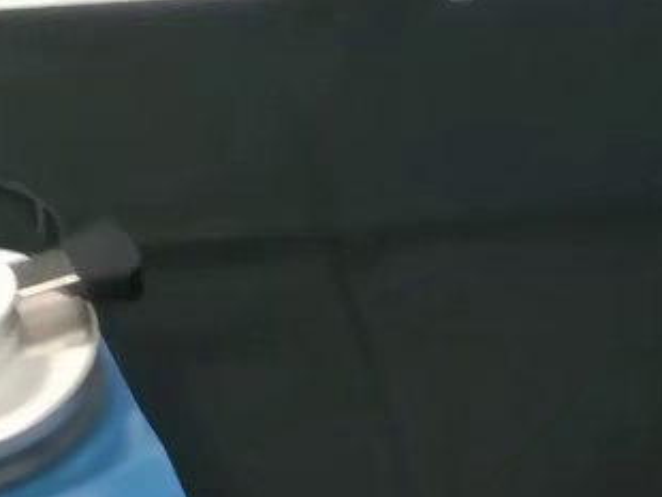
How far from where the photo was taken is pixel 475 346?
716 mm

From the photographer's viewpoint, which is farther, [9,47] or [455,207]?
[9,47]

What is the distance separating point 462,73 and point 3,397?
0.51m

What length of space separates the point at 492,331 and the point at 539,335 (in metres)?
0.03

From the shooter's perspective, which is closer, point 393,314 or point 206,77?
point 393,314

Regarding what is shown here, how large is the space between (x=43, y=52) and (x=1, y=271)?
44.0 cm

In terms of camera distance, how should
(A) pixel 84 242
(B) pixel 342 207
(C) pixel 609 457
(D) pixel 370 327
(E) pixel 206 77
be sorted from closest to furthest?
(A) pixel 84 242
(C) pixel 609 457
(D) pixel 370 327
(B) pixel 342 207
(E) pixel 206 77

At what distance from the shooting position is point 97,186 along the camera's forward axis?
831 millimetres

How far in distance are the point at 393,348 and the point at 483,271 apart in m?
0.09

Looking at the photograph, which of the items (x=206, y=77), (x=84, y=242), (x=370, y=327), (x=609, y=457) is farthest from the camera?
(x=206, y=77)

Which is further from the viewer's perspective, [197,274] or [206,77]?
[206,77]

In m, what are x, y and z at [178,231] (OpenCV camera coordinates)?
(-0.093, -0.011, 0.794)

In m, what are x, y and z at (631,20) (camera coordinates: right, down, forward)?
(0.223, -0.170, 1.029)

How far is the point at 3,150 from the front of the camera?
86.0cm

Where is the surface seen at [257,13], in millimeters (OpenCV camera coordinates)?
(-58, -183, 1030)

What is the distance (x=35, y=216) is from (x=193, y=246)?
10.5 centimetres

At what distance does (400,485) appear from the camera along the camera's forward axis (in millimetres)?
631

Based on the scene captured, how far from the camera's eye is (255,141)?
87.9cm

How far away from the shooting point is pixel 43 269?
57.9 centimetres

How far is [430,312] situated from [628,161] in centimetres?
21.0

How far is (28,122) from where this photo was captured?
0.89 meters

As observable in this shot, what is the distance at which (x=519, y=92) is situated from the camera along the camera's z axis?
0.94m

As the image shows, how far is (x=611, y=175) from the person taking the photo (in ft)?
2.81
